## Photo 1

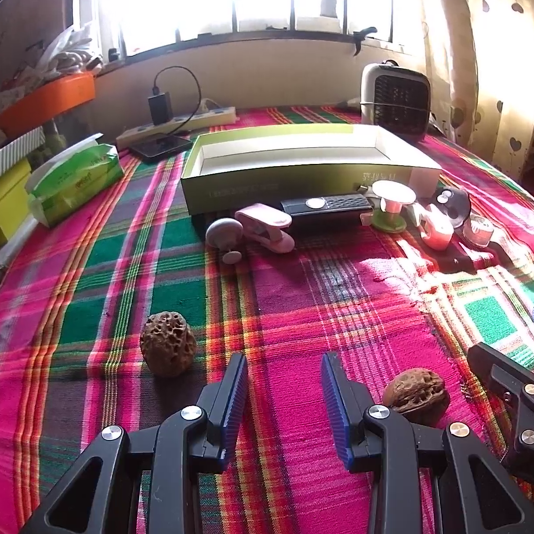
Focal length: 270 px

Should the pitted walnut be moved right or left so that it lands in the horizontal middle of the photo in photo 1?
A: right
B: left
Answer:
A
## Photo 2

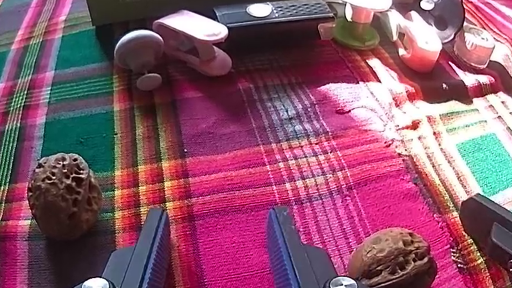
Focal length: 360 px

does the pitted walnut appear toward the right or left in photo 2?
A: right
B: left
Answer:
B
